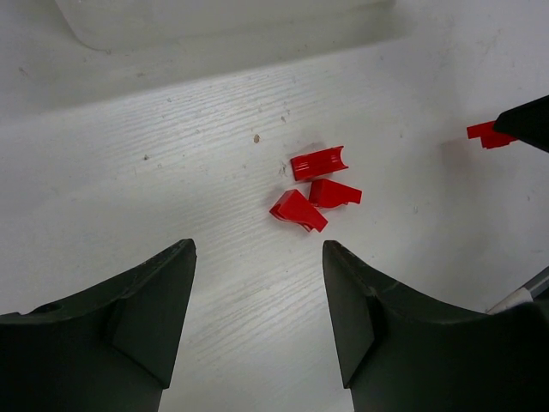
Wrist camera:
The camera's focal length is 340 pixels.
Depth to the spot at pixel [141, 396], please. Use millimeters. 89 millimeters
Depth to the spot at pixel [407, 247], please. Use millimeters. 266 millimeters
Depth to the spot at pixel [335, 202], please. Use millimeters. 226 millimeters
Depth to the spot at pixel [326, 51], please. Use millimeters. 244 millimeters
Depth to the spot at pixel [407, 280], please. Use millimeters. 265 millimeters
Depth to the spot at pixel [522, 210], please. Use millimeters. 324 millimeters
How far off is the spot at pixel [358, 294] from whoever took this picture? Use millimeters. 91 millimeters
